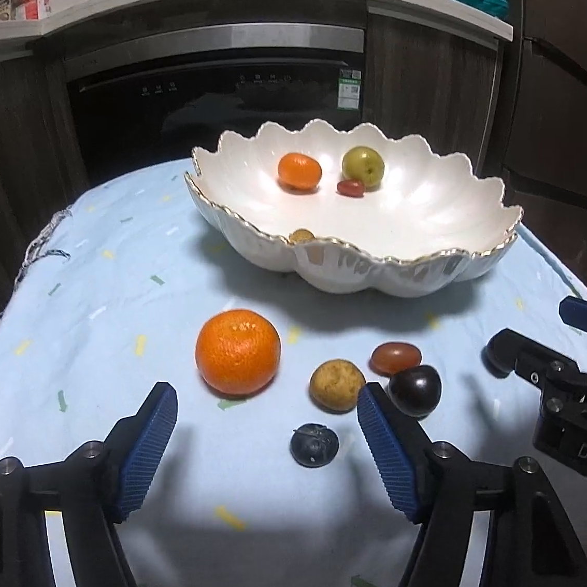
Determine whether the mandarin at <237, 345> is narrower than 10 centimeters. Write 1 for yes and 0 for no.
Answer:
1
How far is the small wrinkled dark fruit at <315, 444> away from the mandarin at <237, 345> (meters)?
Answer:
approx 0.058 meters
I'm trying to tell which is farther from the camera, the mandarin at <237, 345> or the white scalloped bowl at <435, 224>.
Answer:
The white scalloped bowl, by depth.
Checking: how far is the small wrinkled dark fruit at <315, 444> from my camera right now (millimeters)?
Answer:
Around 131 millimeters.
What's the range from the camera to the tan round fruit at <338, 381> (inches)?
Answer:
Its depth is about 5.7 inches.
